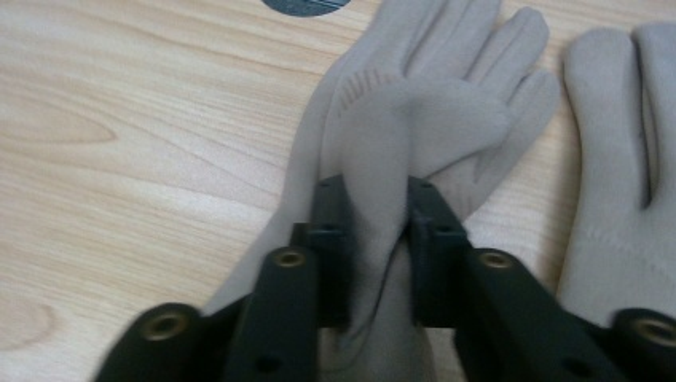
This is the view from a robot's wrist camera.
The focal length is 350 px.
> Is the beige knit glove at (415,134) set back farther from the camera than the surface at (300,89)? Answer yes or no.
no
> please estimate depth for the surface at (145,104)
A rough figure will do.
14 centimeters
> Which object lies further away from the lens, the surface at (345,74) or the surface at (421,260)?
the surface at (345,74)
> What's the length of the vector from the surface at (345,74) to the beige knit glove at (415,134)? A rough figure will do.
4 centimeters
> Which is closer to where the photo was taken from, the surface at (45,295) or the surface at (369,265)?
the surface at (369,265)
> Q: distance between the surface at (369,265) and the surface at (544,279)? A rough figure will do.
6 centimeters
> What is the depth value of the surface at (544,279)? A rough figure will do.
11 centimeters
